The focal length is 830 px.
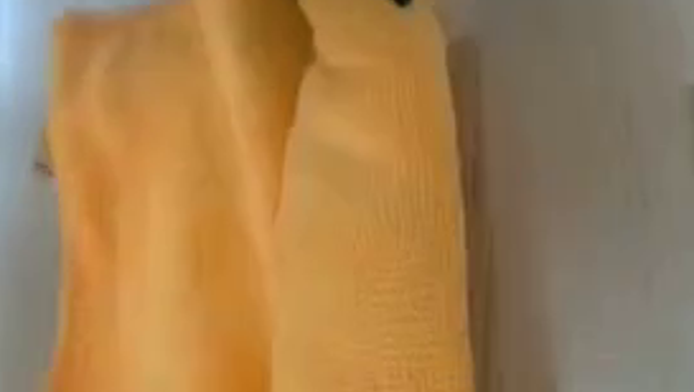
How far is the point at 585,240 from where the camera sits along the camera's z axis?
17.2 centimetres

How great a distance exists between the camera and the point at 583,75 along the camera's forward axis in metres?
0.183

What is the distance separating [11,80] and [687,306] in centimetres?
24.6

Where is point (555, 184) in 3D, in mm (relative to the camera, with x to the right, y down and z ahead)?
(46, -3, 179)

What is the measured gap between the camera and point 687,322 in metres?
0.154

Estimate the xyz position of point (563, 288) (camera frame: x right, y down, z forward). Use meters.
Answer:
(0.046, 0.020, 0.171)

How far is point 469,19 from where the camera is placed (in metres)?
0.206

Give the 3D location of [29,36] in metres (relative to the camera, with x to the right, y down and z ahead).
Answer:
(-0.106, -0.052, 0.311)

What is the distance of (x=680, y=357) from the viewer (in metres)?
0.153

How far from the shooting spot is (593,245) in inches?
6.69

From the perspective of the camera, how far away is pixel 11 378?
274 millimetres

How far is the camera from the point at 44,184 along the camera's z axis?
0.943 feet

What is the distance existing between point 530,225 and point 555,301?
0.019 m

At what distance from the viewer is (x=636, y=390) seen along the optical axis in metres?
0.156

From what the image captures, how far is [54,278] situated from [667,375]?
194 mm

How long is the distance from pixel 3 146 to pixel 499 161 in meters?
0.189
